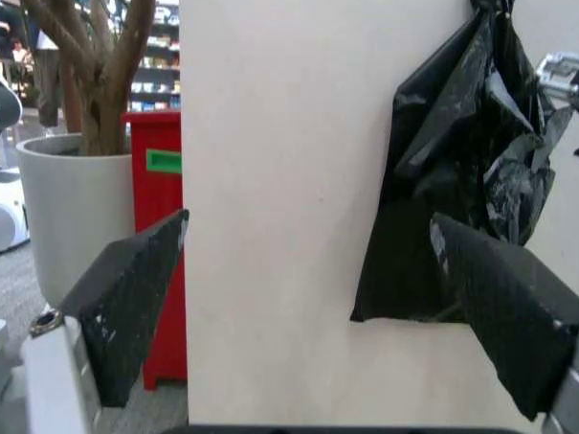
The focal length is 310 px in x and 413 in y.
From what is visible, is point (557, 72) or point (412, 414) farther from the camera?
point (412, 414)

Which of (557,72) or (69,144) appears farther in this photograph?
(69,144)

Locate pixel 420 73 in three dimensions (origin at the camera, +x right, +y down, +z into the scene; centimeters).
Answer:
(22.5, -18.5, 53.6)

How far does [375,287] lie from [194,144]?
1.328 feet

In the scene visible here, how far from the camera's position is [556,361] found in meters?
0.08

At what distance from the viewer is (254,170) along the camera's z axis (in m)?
0.60

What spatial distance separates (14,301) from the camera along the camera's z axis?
3.719ft

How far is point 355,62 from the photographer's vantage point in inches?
21.88

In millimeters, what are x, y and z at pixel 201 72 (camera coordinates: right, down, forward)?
(-161, -198, 562)

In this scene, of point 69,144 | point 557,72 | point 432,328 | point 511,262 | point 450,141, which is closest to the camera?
point 511,262

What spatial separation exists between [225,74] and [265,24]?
0.10 metres

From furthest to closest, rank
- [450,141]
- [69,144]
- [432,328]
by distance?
[69,144] → [432,328] → [450,141]

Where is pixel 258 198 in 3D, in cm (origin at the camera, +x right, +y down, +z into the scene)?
(-6.1, -2.7, 61.1)

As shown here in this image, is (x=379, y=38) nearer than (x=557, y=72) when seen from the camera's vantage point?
No

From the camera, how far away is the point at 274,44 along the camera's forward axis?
0.55 m

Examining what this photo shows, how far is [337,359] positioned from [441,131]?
40.8 centimetres

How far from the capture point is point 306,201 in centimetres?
61.1

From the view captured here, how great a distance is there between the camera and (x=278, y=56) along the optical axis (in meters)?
0.56

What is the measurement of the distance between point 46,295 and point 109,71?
1.688 feet

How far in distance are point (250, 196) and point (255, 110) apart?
0.406ft

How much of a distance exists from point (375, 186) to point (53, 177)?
2.555 ft

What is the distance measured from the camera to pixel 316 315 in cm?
66.2

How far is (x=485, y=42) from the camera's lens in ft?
1.68
